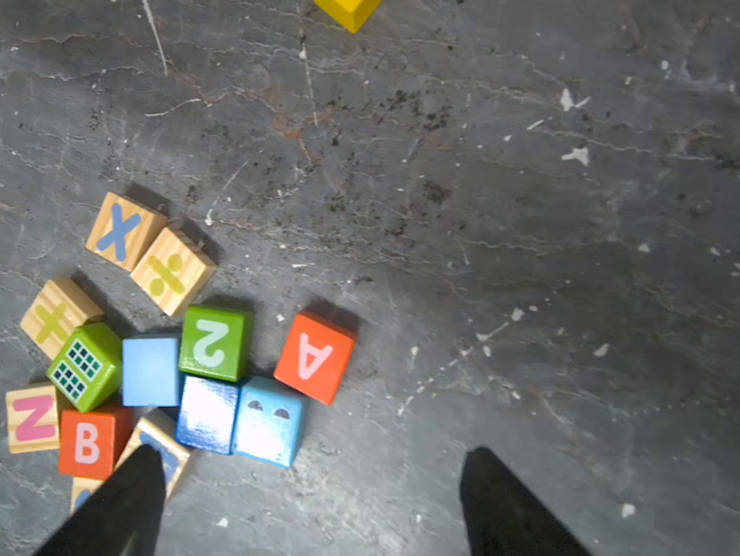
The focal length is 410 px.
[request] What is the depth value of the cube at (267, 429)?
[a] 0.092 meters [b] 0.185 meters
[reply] b
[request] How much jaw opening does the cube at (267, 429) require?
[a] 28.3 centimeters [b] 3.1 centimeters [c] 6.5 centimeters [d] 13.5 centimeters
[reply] b
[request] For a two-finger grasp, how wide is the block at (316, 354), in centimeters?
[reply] 2.9 centimeters
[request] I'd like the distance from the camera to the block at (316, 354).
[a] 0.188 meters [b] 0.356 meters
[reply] a
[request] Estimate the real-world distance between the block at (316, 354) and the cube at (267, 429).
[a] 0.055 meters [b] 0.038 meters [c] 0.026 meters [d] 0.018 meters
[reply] b
